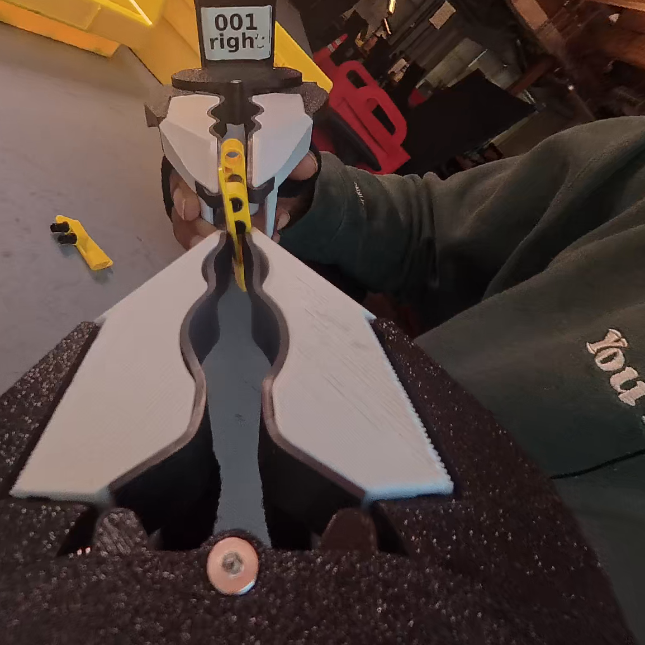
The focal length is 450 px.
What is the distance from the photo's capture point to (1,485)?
0.059m

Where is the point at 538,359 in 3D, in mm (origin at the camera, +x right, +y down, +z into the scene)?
(116, 18, 283)

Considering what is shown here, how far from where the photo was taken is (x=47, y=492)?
0.197ft

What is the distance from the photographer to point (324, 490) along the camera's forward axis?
0.072 metres

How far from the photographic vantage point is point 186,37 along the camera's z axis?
399mm

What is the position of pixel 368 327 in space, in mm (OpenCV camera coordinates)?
(8, 0, 98)

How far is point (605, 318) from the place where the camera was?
0.940 ft

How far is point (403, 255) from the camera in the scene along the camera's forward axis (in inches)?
16.48

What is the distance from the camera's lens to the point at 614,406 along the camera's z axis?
0.252 m

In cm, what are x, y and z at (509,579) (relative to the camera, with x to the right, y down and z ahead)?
(2.1, 3.0, 6.3)

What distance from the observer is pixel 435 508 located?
6.9 cm

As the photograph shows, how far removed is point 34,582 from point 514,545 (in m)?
0.059

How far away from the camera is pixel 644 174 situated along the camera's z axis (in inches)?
12.74
